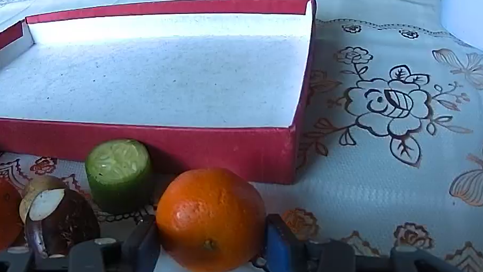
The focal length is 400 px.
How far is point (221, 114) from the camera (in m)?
0.25
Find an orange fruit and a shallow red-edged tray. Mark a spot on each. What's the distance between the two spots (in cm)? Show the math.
Orange fruit: pixel (211, 216), depth ≈ 12.4 cm
Shallow red-edged tray: pixel (205, 81), depth ≈ 28.7 cm
Gap across the image ≈ 6.1 cm
Depth gap = 28.7 - 12.4 = 16.3 cm
Total distance = √(gap across the image² + depth gap²) = √(6.1² + 16.3²) = 17.4 cm
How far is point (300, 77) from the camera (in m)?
0.28
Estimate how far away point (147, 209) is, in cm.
19.4
